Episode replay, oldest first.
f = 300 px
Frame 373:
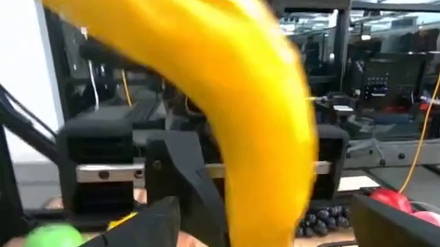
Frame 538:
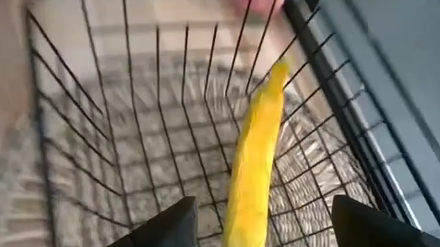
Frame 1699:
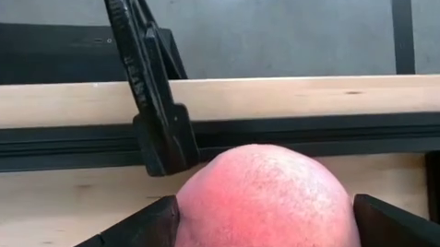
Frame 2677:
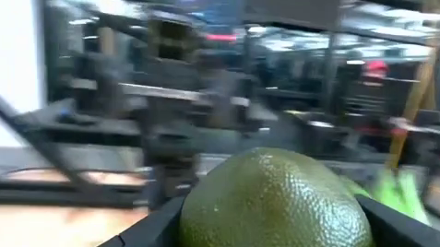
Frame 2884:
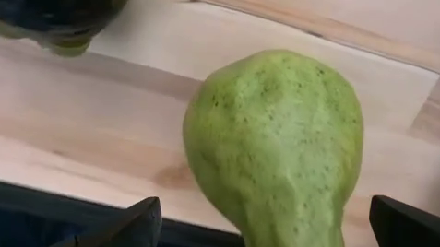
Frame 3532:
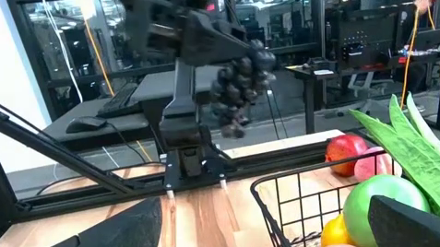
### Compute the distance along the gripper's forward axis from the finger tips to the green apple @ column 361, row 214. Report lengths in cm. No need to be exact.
14

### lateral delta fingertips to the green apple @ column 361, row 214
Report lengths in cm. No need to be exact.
10 right

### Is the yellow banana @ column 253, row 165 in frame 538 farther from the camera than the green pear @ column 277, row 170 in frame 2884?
Yes

